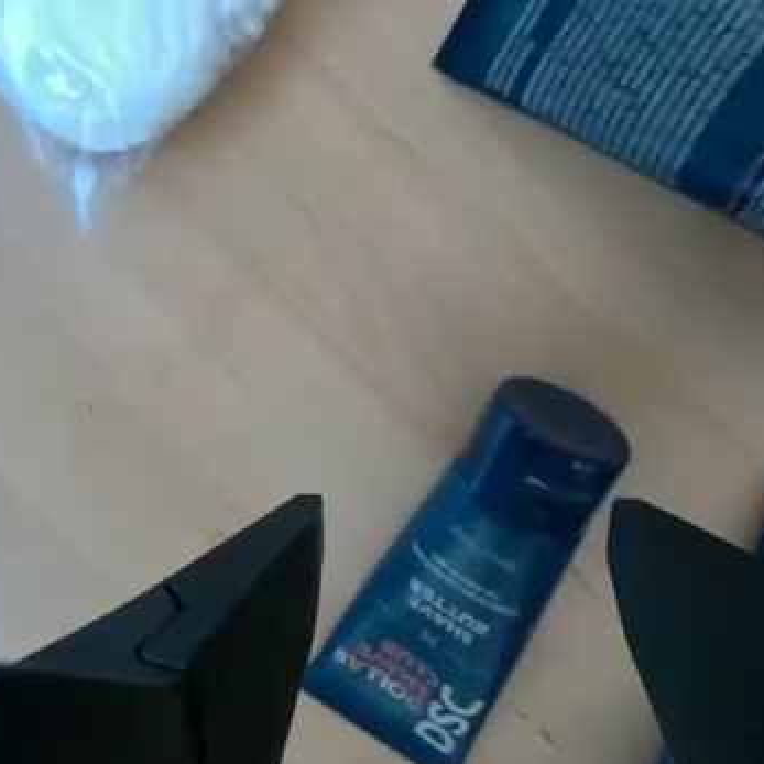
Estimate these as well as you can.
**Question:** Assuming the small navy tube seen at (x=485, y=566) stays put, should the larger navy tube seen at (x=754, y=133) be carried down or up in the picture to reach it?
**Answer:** down

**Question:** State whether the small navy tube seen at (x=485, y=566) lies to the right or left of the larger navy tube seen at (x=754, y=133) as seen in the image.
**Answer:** left

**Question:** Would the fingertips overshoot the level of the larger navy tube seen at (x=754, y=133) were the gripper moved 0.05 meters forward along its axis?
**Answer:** yes

